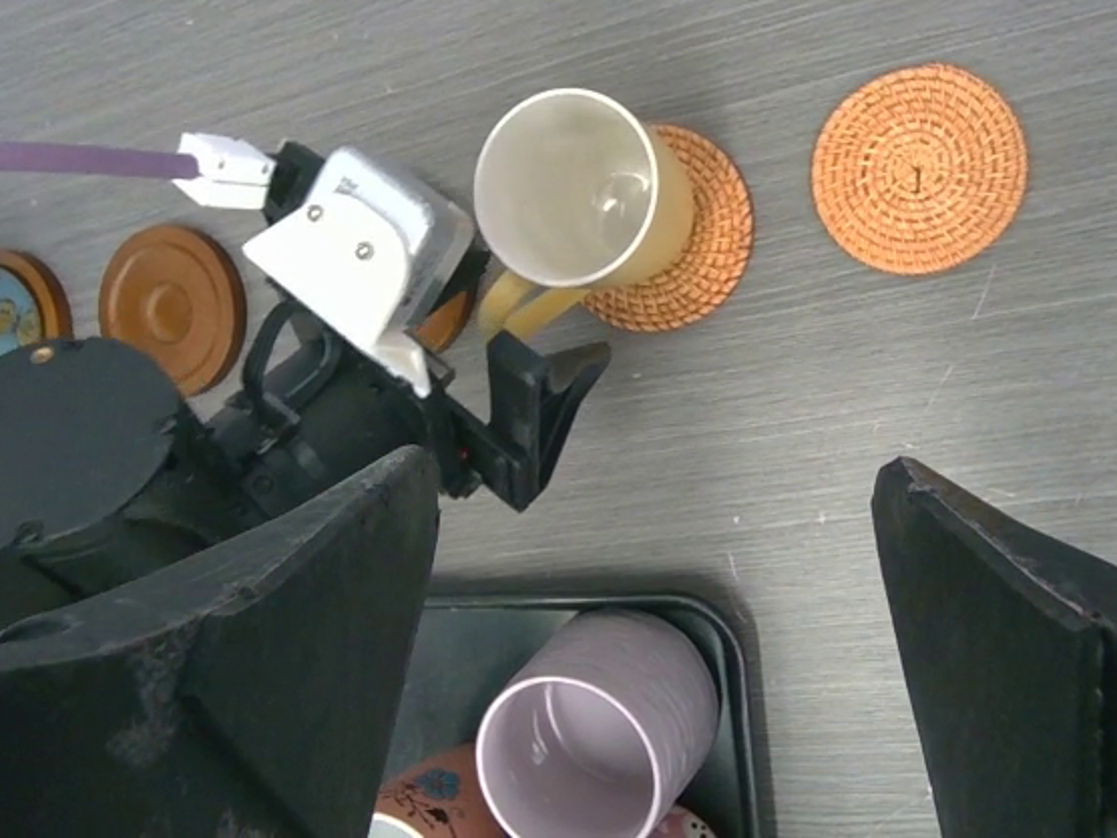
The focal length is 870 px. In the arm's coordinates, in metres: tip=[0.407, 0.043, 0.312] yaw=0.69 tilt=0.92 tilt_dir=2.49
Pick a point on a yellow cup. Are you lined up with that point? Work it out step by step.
Yellow cup: at (583, 193)
Going straight down, the gripper lands at: (836, 408)
Error right in the picture: about -0.119 m
Error up in the picture: about 0.107 m
Picture right, in the arm's axes = (cos(yaw), sin(yaw)) = (cos(0.69), sin(0.69)) = (0.771, 0.637)
Picture up, in the arm's axes = (-sin(yaw), cos(yaw)) = (-0.637, 0.771)
Move = error right * picture right + error up * picture up = -0.119 * (0.771, 0.637) + 0.107 * (-0.637, 0.771) = (-0.160, 0.007) m
Goal = tip + move = (0.407, 0.043) + (-0.160, 0.007) = (0.247, 0.050) m
Distance to move = sqrt((-0.160)^2 + 0.007^2) = 0.160 m
Lined up (within 0.02 m)? 0.160 >= 0.02, so no
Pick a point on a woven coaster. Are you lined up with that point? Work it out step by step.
Woven coaster: at (921, 159)
Going straight down, the gripper lands at: (836, 408)
Error right in the picture: about 0.042 m
Error up in the picture: about 0.120 m
Picture right, in the arm's axes = (cos(yaw), sin(yaw)) = (cos(0.69), sin(0.69)) = (0.771, 0.637)
Picture up, in the arm's axes = (-sin(yaw), cos(yaw)) = (-0.637, 0.771)
Move = error right * picture right + error up * picture up = 0.042 * (0.771, 0.637) + 0.120 * (-0.637, 0.771) = (-0.044, 0.119) m
Goal = tip + move = (0.407, 0.043) + (-0.044, 0.119) = (0.363, 0.162) m
Distance to move = sqrt((-0.044)^2 + 0.119^2) = 0.127 m
Lined up (within 0.02 m)? 0.127 >= 0.02, so no
